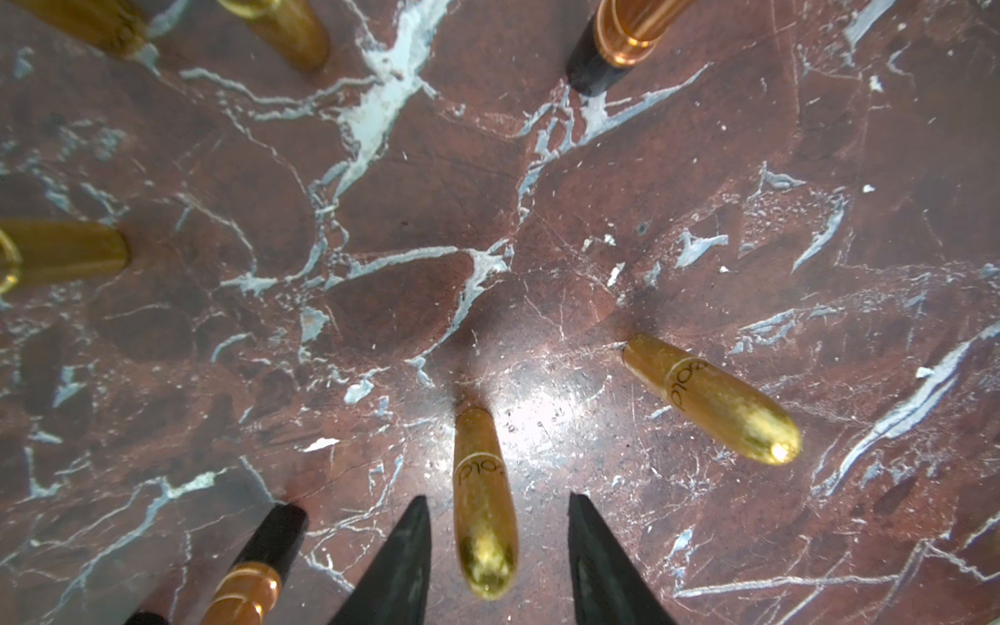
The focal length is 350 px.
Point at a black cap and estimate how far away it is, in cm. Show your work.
Location: (276, 541)
Endpoints: (254, 532), (298, 550)
Apparent size = sqrt((298 - 254)^2 + (550 - 532)^2) = 48 px
Physical size: about 1.8 cm
Distance from the camera = focal length * physical size / apparent size = 350 * 1.8 / 48 = 13.1 cm
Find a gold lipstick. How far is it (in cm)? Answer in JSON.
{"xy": [716, 400], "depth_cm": 10.6}
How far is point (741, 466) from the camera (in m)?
0.180
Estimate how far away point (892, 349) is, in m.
0.178
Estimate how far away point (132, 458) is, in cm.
14.1
